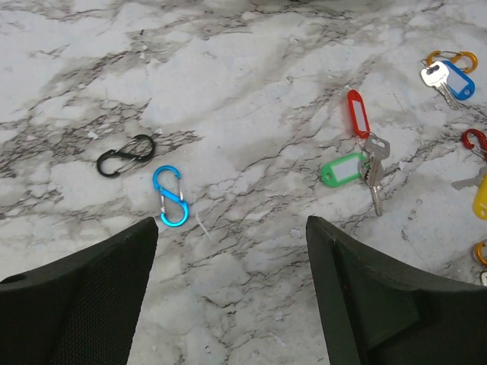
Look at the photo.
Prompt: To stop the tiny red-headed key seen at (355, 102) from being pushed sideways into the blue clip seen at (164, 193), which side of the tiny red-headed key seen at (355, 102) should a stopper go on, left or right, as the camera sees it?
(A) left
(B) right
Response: (A) left

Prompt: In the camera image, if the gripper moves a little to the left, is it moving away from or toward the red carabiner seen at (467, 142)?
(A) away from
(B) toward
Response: (A) away from

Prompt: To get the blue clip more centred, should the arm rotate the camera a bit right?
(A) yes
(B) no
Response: (B) no

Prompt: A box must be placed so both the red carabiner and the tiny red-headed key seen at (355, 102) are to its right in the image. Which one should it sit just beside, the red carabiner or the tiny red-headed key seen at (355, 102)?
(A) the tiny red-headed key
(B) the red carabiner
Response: (A) the tiny red-headed key

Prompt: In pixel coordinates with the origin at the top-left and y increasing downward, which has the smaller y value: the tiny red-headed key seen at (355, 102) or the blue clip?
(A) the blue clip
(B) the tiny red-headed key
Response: (B) the tiny red-headed key

